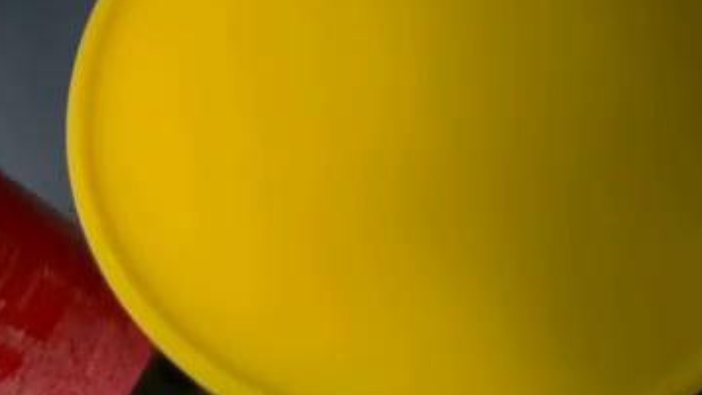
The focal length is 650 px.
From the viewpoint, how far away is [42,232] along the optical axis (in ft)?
0.504

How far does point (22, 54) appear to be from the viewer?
36.5 centimetres

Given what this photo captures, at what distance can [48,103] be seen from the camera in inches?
13.78

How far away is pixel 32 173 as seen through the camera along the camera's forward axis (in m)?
0.329

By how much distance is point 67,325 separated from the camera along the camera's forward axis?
16.5 centimetres

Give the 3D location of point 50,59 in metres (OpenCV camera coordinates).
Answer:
(-0.168, -0.076, 0.363)

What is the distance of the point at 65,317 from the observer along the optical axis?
164 mm

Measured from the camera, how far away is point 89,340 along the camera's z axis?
0.576 feet

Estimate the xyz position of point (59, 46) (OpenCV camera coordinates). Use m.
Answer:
(-0.164, -0.085, 0.368)

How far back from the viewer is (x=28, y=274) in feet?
0.482

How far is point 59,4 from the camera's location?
1.251ft
